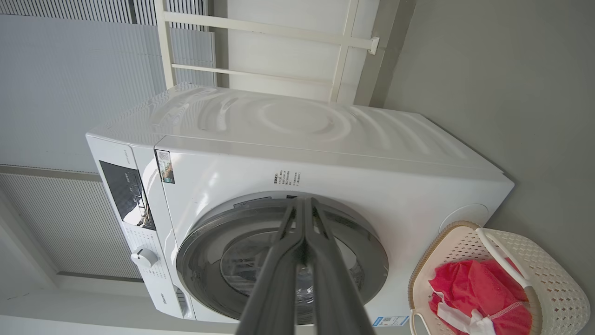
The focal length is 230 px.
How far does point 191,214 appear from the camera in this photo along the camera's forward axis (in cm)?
46.7

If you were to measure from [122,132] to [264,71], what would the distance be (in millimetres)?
900

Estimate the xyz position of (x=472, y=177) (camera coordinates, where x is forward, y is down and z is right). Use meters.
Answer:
(0.448, -0.022, 0.354)

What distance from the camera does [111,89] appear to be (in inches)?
45.33

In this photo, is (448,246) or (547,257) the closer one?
(547,257)

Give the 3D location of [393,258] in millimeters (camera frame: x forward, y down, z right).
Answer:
(512, 159, 220)

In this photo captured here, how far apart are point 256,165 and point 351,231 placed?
21.6 centimetres

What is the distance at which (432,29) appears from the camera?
2.818 ft

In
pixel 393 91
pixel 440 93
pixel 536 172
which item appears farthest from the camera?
pixel 393 91

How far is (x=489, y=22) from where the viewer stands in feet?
1.932

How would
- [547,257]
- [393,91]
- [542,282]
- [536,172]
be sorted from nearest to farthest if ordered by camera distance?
[542,282], [547,257], [536,172], [393,91]

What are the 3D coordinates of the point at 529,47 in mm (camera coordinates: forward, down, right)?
(472, -315, 524)

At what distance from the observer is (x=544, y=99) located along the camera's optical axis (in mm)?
437

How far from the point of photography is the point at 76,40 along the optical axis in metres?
1.010

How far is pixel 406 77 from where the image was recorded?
103.4 centimetres

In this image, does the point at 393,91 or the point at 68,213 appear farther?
the point at 68,213

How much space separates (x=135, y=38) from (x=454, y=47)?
1335 mm

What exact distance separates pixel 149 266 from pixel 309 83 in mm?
1135

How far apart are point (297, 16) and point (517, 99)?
0.930 m

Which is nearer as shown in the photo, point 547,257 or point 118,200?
point 547,257

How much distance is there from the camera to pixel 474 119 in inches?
24.59

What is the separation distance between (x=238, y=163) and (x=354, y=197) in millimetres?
230

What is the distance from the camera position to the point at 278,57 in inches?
44.34
